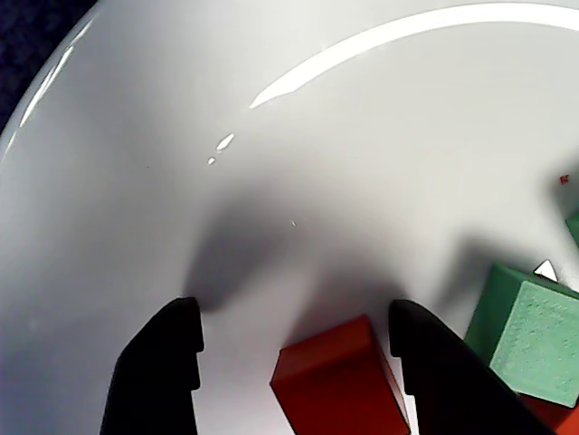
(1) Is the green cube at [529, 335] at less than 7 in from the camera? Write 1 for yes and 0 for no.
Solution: 1
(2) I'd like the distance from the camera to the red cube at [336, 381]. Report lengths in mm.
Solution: It's roughly 90 mm from the lens.
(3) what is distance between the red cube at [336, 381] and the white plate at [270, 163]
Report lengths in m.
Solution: Best guess: 0.045 m.
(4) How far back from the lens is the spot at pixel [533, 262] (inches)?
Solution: It's 4.0 in away.
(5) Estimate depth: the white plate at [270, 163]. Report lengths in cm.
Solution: Roughly 10.0 cm from the viewpoint.
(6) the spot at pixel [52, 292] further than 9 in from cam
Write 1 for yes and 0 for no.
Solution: 0
